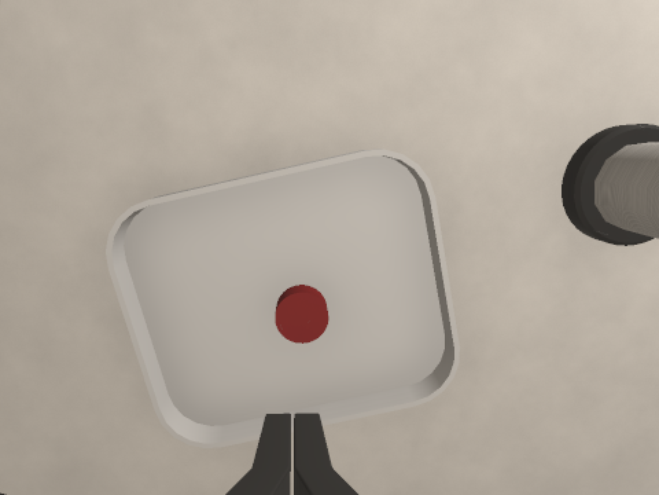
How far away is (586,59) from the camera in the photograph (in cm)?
34.7

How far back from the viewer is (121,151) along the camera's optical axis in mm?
339

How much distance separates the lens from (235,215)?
1.152 feet

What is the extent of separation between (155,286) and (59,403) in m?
0.135

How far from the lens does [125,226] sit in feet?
1.110

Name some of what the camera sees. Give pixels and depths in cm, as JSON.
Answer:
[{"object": "cylinder", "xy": [301, 314], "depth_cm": 35.0}]

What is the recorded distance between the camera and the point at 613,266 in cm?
38.3

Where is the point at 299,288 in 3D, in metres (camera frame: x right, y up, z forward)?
(-0.023, -0.031, 0.358)

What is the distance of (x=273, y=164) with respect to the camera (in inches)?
13.70

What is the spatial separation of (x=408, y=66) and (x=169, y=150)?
0.187 meters

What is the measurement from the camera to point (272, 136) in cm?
34.4

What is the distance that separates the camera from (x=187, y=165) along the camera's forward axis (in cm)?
34.4

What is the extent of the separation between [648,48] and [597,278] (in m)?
0.175

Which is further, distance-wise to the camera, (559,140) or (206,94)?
(559,140)

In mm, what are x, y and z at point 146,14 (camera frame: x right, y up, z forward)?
(-130, 164, 320)

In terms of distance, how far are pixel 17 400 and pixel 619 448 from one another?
52.3 centimetres
